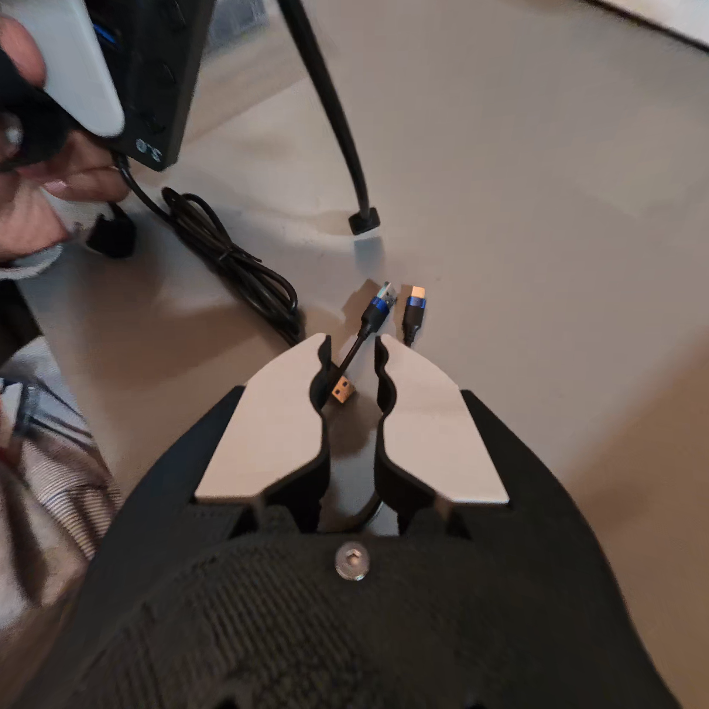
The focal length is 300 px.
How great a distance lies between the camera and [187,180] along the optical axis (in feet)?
0.737

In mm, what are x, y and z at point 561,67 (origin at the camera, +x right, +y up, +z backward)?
(154, 213, -221)

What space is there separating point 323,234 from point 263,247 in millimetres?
41

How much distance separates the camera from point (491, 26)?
242mm

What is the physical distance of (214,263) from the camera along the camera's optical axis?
19.3 cm

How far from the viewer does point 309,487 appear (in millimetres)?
71

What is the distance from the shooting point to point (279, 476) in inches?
2.68

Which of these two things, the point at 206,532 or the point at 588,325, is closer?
the point at 206,532

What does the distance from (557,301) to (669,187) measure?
0.354 ft

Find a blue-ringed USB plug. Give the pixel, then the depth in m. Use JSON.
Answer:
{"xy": [380, 307], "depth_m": 0.168}

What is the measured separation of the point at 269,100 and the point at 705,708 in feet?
1.384

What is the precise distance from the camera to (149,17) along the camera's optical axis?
0.126 metres

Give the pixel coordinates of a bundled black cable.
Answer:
(237, 261)

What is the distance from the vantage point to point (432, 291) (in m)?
0.180

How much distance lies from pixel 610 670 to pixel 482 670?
17 mm

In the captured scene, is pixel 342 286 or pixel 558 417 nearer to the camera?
pixel 558 417

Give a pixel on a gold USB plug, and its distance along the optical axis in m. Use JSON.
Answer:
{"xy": [343, 391], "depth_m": 0.161}

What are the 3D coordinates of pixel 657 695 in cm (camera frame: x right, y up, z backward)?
(4.2, -4.7, -4.1)

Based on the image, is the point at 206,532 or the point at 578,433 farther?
the point at 578,433

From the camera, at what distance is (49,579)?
18.6cm
